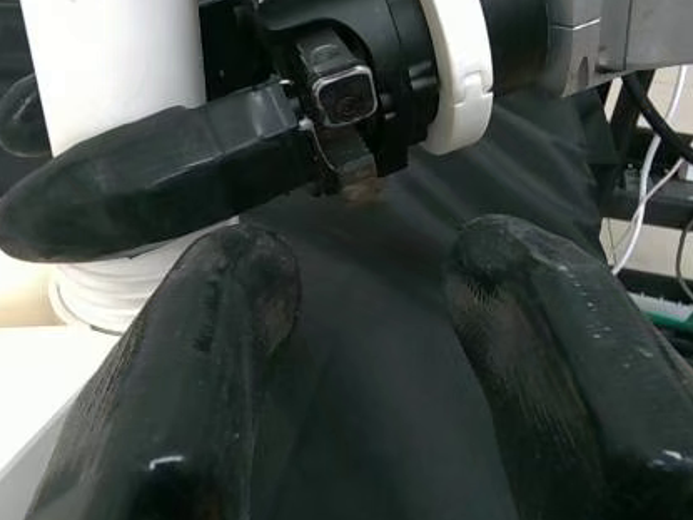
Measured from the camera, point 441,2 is 13.2 centimetres away.
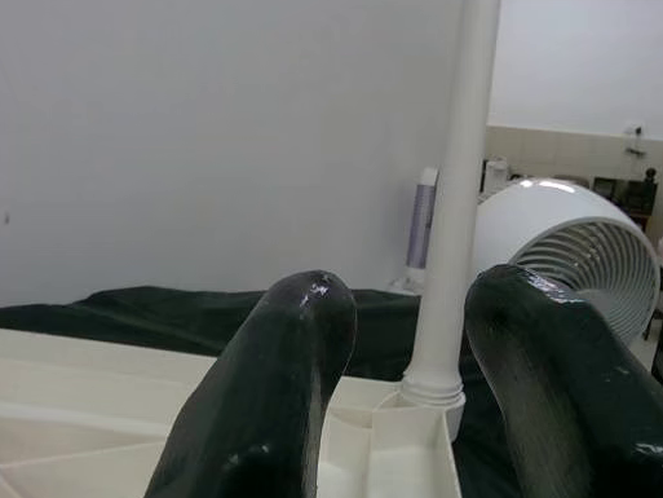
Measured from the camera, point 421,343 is 41.2 centimetres away.
